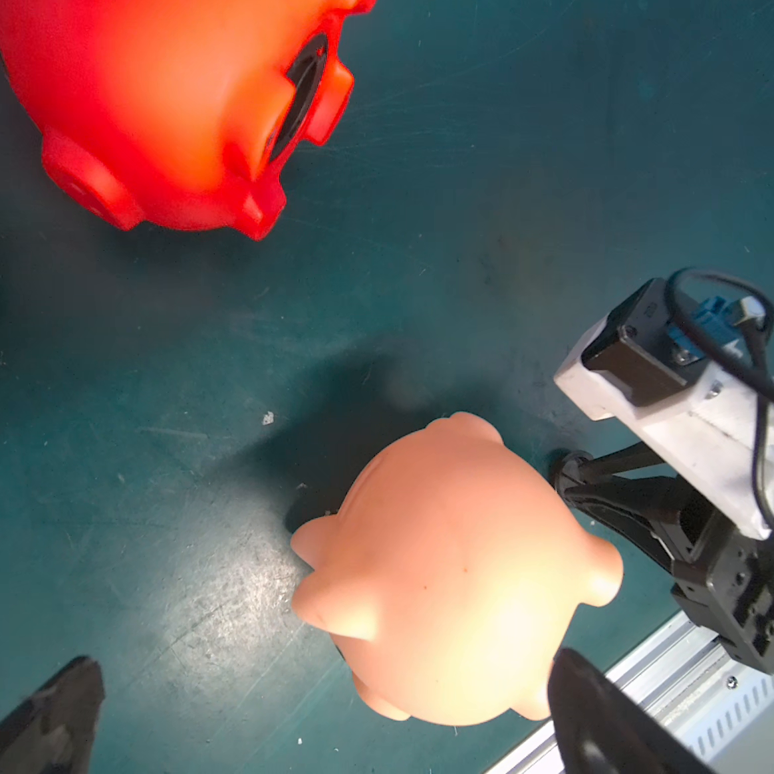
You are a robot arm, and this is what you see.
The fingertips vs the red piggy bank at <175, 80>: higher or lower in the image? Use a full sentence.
The fingertips are lower in the image.
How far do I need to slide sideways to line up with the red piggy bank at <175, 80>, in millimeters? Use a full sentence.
Taken left-right from the claw, the red piggy bank at <175, 80> is located 39 mm to the left.
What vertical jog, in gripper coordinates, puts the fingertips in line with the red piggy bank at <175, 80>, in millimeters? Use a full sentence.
For the arm to point straight at the red piggy bank at <175, 80>, its up/down shift in gripper coordinates is 103 mm up.
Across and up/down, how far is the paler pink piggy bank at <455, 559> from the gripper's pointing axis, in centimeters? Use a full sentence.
The in-plane displacement from the gripper axis to the paler pink piggy bank at <455, 559> amounts to 4.4 cm to the right and 2.6 cm down.
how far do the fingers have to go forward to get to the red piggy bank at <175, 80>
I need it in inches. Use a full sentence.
The fingertips would come level with the red piggy bank at <175, 80> after a forward move of 3.1 in.
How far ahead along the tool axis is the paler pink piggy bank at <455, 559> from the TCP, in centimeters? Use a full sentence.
Along the gripper's pointing direction, the paler pink piggy bank at <455, 559> lies ahead of the fingertips by 4.5 cm.
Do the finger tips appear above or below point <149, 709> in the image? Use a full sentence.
In the image, the finger tips are above point <149, 709>.
